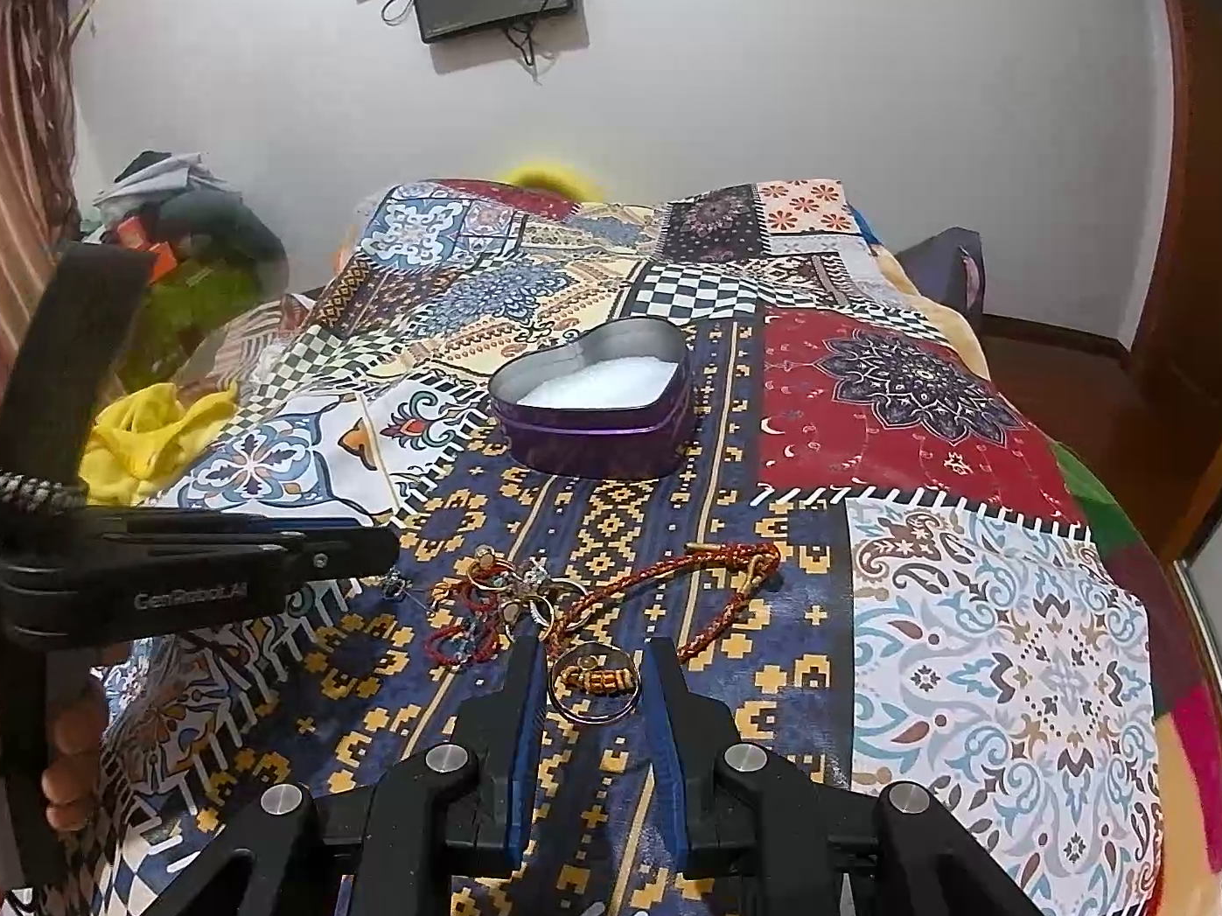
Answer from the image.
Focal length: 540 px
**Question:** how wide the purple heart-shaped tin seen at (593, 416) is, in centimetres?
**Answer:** The estimated width of the purple heart-shaped tin seen at (593, 416) is 9.0 cm.

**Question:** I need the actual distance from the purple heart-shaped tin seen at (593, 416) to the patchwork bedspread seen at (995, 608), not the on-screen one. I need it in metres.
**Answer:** Straight-line distance, the purple heart-shaped tin seen at (593, 416) to the patchwork bedspread seen at (995, 608): 0.166 m.

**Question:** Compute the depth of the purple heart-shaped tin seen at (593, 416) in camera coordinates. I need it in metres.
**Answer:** From the viewpoint of this photo, the purple heart-shaped tin seen at (593, 416) is 0.215 m away.

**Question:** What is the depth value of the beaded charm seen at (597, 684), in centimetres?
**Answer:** The beaded charm seen at (597, 684) has a depth from the camera of 15.7 cm.

